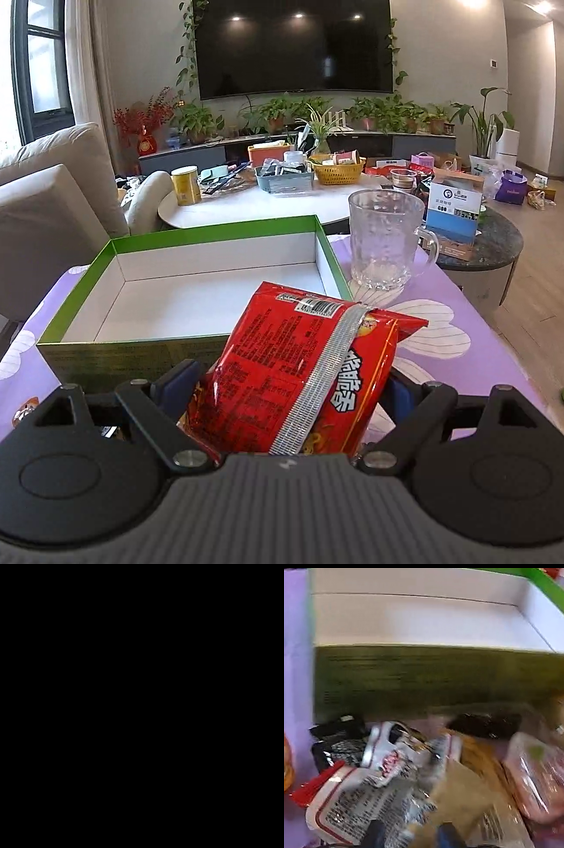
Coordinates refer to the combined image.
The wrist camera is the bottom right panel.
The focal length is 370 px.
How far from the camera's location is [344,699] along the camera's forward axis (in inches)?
10.02

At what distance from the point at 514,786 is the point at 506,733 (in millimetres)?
59

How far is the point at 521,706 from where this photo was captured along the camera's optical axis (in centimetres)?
30.6

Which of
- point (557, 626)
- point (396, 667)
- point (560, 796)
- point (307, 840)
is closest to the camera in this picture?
point (307, 840)

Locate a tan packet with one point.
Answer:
(458, 794)

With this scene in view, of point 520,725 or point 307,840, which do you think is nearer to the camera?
point 307,840

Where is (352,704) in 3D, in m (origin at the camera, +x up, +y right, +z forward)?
(0.003, -0.050, 0.260)

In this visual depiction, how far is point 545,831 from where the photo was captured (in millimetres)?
228

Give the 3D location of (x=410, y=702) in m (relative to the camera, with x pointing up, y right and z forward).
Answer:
(0.004, -0.010, 0.274)

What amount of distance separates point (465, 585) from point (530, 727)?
227 mm

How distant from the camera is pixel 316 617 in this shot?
1.194 ft

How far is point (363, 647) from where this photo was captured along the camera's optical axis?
22.8cm

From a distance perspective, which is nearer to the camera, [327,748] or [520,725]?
[327,748]

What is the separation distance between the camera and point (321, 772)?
0.723 ft

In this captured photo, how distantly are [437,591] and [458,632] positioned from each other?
0.256 ft

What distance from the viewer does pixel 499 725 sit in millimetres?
289

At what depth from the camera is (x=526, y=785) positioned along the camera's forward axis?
0.234 meters

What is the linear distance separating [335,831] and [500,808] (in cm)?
9.0
